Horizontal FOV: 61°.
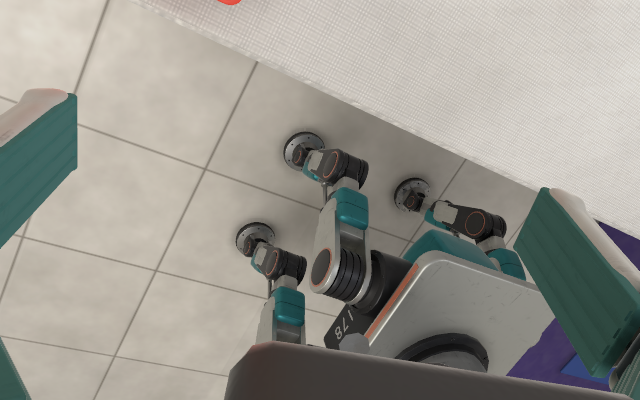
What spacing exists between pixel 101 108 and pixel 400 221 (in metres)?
0.781

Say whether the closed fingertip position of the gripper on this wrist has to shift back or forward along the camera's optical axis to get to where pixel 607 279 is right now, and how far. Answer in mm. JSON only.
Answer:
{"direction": "back", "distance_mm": 37}

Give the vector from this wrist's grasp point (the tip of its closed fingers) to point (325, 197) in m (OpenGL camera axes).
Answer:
(0.013, -0.003, -0.868)

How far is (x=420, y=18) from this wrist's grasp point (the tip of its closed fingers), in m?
0.264

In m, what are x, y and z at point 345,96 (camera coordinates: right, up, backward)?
(0.019, 0.078, -0.411)

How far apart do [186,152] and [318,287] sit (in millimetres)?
518

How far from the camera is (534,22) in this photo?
1.369 ft

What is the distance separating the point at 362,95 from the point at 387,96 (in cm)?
2.1

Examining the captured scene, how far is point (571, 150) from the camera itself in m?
0.492

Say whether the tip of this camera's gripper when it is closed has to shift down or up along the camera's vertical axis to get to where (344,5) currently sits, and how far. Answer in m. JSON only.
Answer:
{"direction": "up", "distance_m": 0.126}

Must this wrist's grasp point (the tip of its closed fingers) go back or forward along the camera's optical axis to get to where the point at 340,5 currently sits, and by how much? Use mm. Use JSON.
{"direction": "forward", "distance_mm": 201}

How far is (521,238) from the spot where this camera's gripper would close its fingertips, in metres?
0.073

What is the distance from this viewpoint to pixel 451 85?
42.7 centimetres

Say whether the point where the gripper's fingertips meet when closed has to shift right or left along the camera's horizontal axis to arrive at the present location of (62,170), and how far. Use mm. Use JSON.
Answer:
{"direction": "left", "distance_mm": 72}

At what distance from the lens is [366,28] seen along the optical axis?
1.269 feet

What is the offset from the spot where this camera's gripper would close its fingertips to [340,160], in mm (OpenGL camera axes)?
(39, 63, -796)

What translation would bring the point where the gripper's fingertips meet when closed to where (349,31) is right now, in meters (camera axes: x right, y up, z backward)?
(0.023, 0.112, -0.212)

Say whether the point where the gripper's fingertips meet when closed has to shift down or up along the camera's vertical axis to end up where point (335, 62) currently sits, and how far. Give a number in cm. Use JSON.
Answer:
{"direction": "up", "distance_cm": 9.2}

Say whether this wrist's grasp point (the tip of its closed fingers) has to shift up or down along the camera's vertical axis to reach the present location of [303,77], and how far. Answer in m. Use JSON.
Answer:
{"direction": "up", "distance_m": 0.081}

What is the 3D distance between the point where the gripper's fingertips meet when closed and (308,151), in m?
1.044
